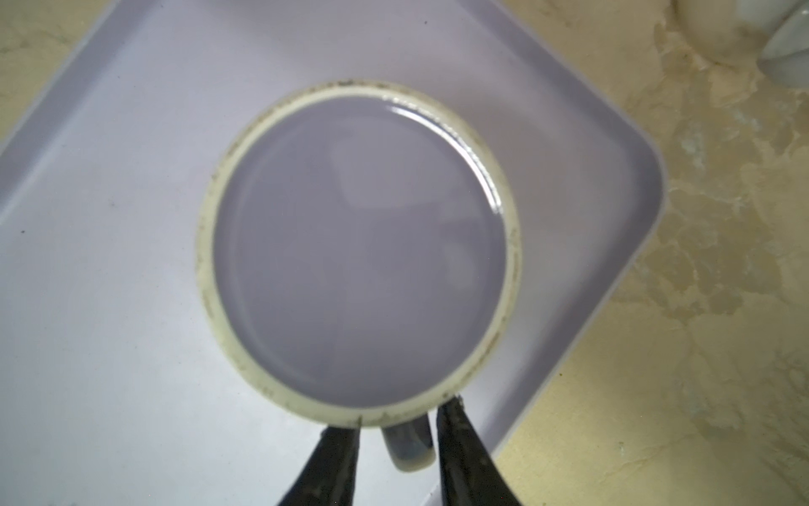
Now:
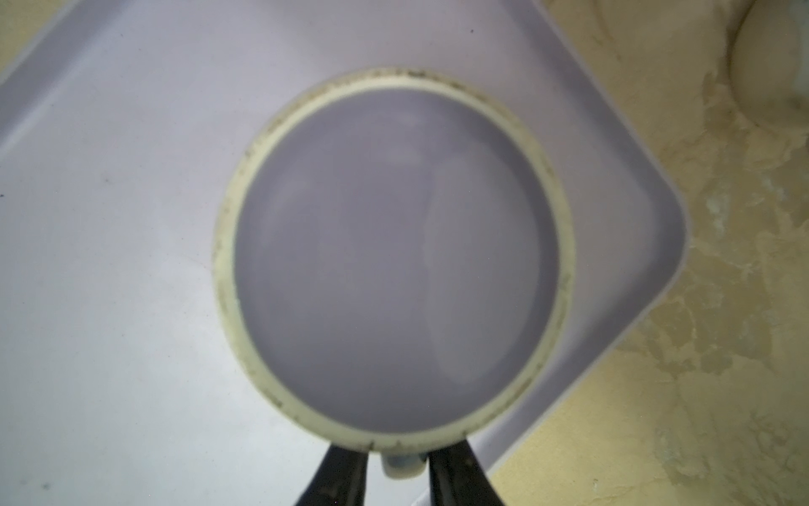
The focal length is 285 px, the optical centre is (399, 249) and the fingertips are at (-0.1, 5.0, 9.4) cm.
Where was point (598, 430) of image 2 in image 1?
[614, 389]
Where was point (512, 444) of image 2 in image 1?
[521, 412]
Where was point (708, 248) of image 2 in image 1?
[692, 187]
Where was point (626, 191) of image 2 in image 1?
[597, 145]
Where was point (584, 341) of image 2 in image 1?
[580, 296]
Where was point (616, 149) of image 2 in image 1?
[580, 106]
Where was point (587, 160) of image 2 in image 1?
[555, 121]
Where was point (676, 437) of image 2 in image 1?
[699, 387]
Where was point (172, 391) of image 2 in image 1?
[185, 396]
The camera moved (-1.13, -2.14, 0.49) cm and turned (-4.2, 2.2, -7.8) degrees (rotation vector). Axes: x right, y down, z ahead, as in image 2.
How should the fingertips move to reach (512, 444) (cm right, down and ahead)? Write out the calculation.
In image 1: (521, 412)
Lens distortion: small
With the camera's turn undone = (521, 412) rotated by (4.2, -2.2, 7.8) degrees = (483, 397)
Parallax in y = 397 − 444 = -47 px
Pixels from centre = 397 − 249 = 148 px
Depth = (focal length × move down − pixels from centre × move ahead) ÷ parallax = (285 × (-2.14) − 148 × 0.49) ÷ (-47) = (-609.9 − 72.52) ÷ (-47) = -682.42 ÷ (-47) = 14.5 cm
Right of the camera ≈ 5.8 cm
Down from the camera ≈ 9.3 cm
Offset = (right, down, depth) − fingertips = (5.8, 9.3, 14.5) − (-0.1, 5.0, 9.4) = (5.9, 4.3, 5.1) cm
Between the fingers? no
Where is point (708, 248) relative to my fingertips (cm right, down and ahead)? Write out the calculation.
In image 1: (692, 187)
Lens distortion: small, but non-square pixels can throw off triangulation
Depth by eye ≈ 16.0 cm
Right of the camera = (x − centre x) × depth ÷ focal length = (708 − 399) × 16.0 ÷ 285 = 17.3 cm
Down from the camera = (y − centre y) × depth ÷ focal length = (248 − 249) × 16.0 ÷ 285 = -0.1 cm
Offset = (right, down, depth) − fingertips = (17.3, -0.1, 16.0) − (-0.1, 5.0, 9.4) = (17.4, -5.1, 6.6) cm
Between the fingers? no
